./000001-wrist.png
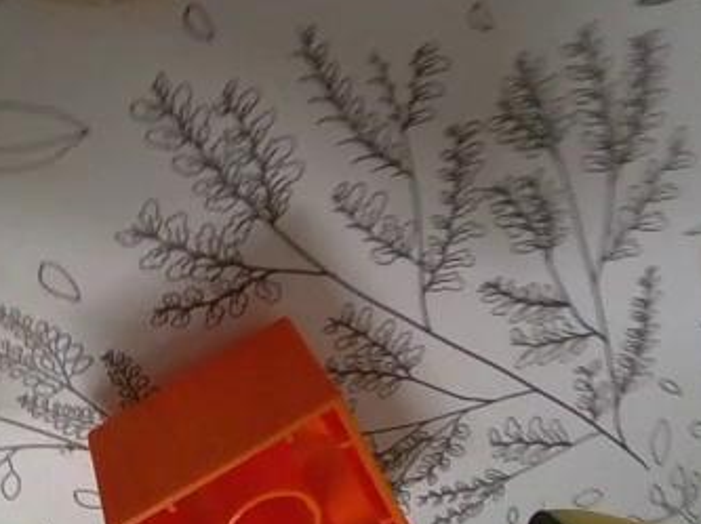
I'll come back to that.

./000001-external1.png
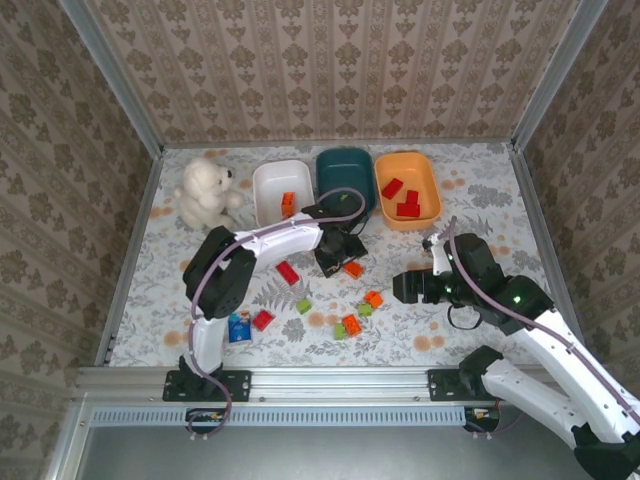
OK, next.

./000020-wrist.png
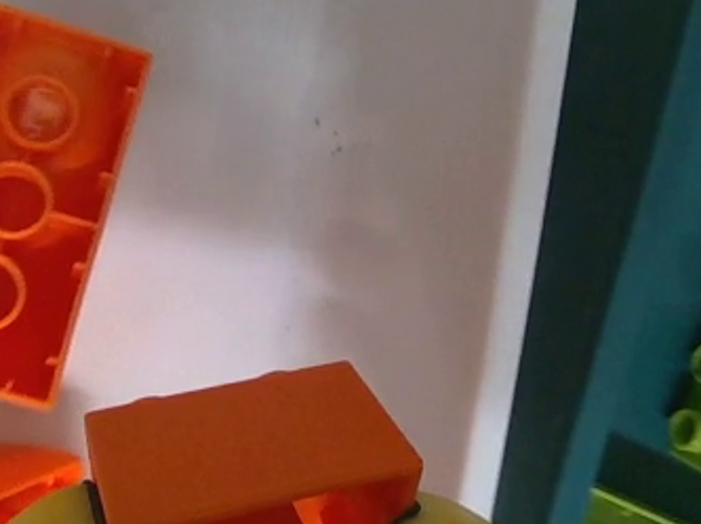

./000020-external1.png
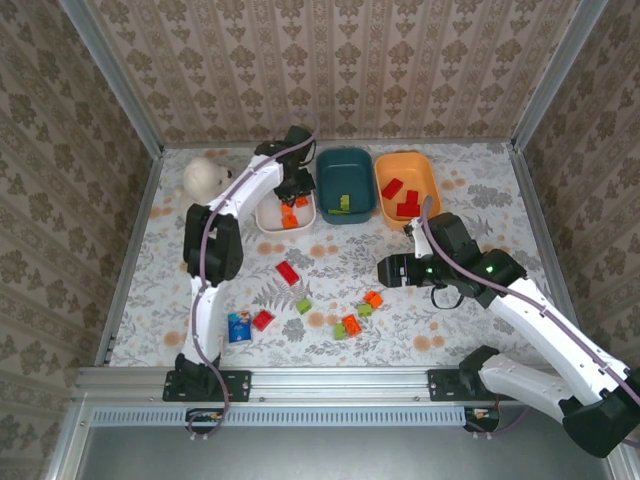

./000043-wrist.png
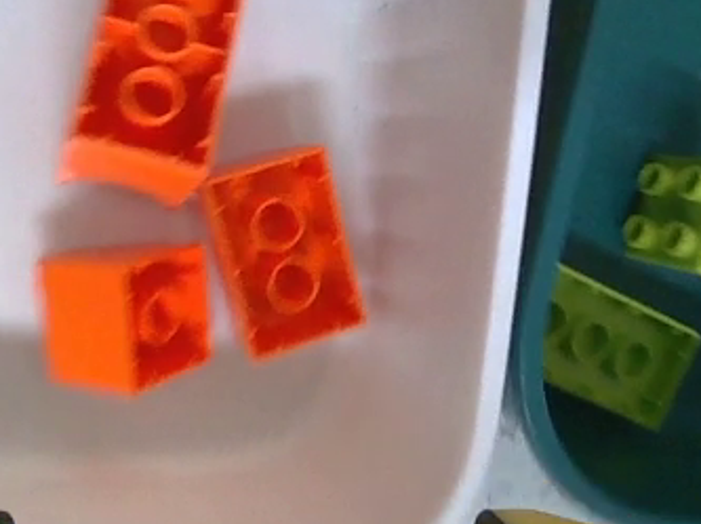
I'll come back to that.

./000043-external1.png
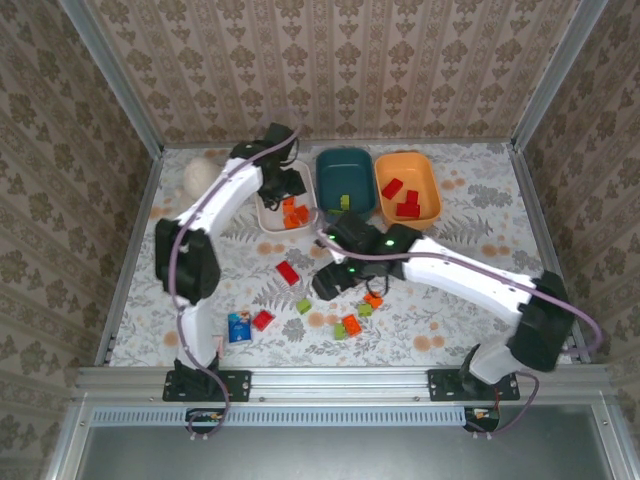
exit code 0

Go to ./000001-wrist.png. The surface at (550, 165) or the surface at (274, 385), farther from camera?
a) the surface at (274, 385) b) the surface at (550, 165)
b) the surface at (550, 165)
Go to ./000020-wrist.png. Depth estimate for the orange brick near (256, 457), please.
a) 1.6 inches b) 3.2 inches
b) 3.2 inches
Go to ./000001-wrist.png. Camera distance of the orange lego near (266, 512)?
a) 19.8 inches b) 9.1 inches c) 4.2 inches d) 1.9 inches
c) 4.2 inches
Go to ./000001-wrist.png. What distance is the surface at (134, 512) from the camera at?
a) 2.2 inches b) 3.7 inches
b) 3.7 inches
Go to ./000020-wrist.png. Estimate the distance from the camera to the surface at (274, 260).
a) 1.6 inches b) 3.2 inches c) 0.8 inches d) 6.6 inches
d) 6.6 inches
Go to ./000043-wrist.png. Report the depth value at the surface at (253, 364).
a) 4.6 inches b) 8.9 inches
b) 8.9 inches
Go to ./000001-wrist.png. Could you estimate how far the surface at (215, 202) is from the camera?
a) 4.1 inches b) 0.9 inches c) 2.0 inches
a) 4.1 inches
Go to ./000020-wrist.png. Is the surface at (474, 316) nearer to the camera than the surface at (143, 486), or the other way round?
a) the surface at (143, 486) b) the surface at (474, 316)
a) the surface at (143, 486)
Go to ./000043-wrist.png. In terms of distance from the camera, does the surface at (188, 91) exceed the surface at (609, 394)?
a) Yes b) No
b) No
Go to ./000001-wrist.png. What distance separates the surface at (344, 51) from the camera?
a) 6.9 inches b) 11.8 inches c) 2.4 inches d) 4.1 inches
d) 4.1 inches
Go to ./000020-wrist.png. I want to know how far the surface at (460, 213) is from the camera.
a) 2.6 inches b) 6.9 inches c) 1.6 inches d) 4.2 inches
b) 6.9 inches
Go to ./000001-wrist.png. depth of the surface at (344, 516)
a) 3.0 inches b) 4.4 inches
b) 4.4 inches
